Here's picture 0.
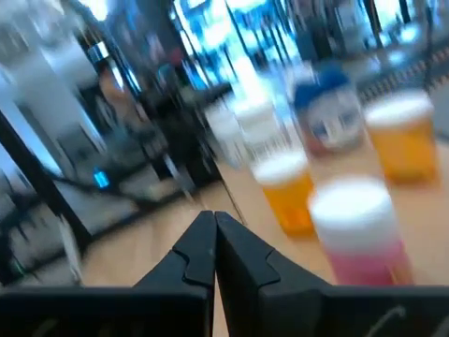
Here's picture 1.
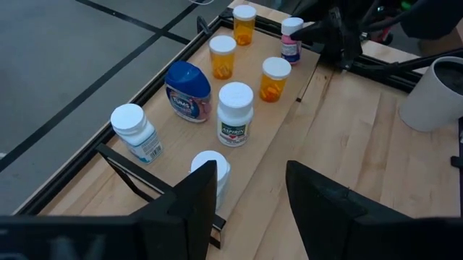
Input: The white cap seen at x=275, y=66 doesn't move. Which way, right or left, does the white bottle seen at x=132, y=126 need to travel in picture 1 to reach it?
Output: Right.
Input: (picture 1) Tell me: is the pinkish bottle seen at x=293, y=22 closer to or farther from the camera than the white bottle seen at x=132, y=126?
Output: Farther.
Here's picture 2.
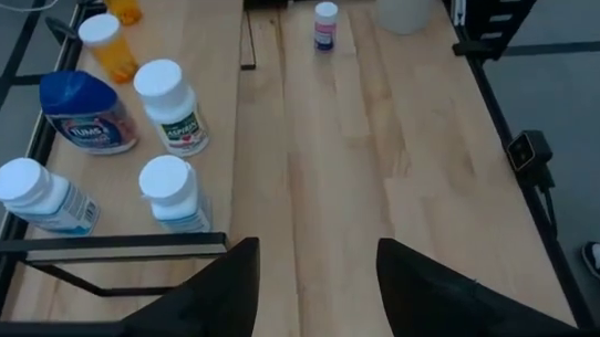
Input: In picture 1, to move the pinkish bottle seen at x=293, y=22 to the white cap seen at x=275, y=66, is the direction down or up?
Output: Down.
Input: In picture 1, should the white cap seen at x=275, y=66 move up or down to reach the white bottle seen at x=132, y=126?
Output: Down.
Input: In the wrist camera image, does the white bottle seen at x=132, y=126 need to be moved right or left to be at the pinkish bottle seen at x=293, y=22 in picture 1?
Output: Right.
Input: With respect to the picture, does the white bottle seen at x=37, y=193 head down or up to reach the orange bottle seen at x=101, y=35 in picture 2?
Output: Up.
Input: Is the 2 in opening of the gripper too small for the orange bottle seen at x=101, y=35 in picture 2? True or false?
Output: False.
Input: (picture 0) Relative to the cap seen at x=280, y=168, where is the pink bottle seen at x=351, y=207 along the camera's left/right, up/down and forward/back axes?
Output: 0 in to the right; 1 in down; 4 in back.
